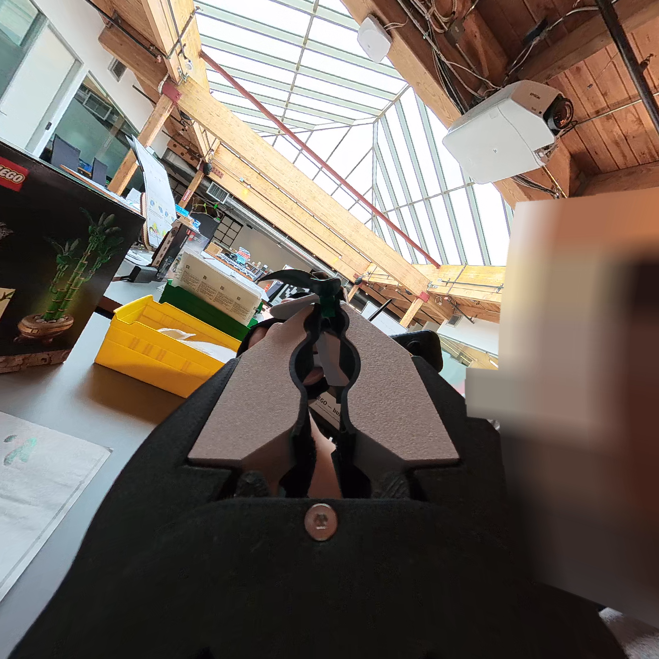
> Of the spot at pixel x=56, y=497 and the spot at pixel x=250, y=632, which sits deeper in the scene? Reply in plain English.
The spot at pixel x=56, y=497 is farther.
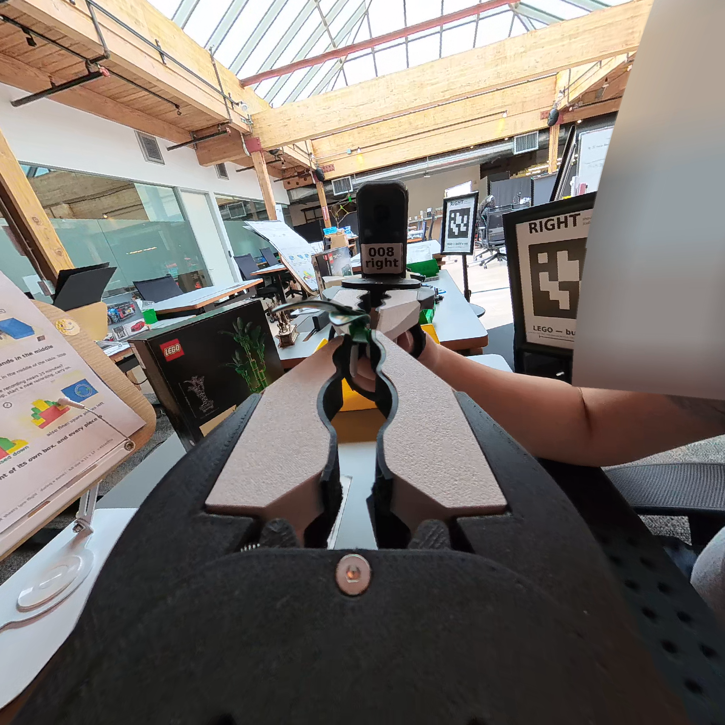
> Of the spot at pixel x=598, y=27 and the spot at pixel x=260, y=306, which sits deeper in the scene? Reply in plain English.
The spot at pixel x=598, y=27 is farther.
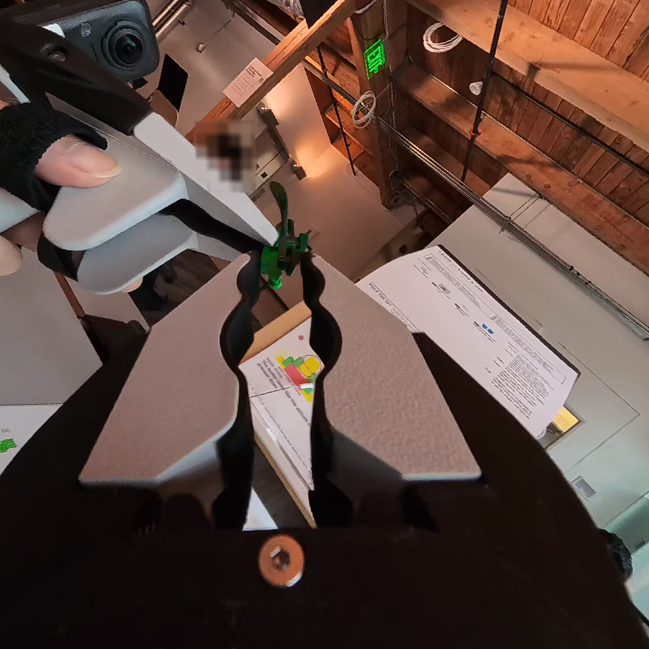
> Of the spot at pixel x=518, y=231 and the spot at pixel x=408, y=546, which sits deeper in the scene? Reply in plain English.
The spot at pixel x=518, y=231 is farther.
